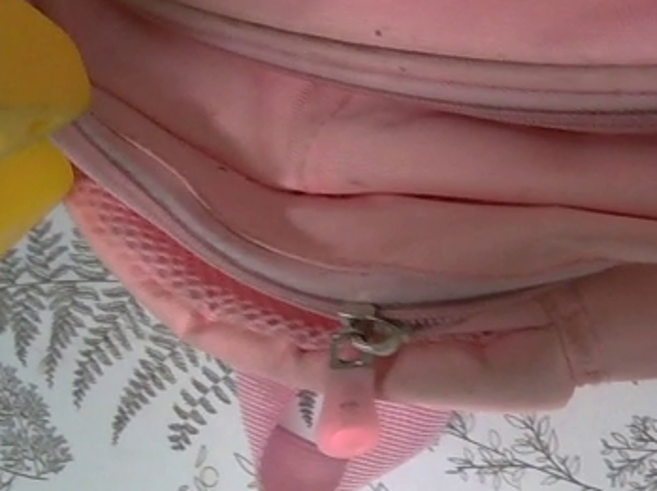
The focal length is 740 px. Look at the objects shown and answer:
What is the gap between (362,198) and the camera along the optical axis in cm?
15.8

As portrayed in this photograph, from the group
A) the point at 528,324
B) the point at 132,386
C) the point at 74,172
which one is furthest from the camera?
the point at 132,386

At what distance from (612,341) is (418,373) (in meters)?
0.04

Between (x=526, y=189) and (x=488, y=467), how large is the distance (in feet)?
0.28

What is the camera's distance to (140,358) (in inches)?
9.29

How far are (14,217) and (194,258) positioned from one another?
41 millimetres

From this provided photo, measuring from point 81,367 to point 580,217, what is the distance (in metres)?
0.17

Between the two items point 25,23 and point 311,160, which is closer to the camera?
point 25,23

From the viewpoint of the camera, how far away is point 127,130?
0.17 metres

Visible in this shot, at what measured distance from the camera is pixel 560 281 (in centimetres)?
14.9

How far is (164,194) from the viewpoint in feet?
0.53

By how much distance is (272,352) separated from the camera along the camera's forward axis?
16.0cm

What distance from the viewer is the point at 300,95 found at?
0.17 meters

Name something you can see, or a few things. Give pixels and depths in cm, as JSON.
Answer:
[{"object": "small metal zip slider", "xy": [364, 337], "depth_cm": 15.2}]

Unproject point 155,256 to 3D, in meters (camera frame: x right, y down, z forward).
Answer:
(-0.039, 0.003, 0.171)

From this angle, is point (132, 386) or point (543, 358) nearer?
point (543, 358)

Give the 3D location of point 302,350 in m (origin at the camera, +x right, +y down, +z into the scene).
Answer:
(-0.005, 0.023, 0.158)

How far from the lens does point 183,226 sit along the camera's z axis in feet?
0.53
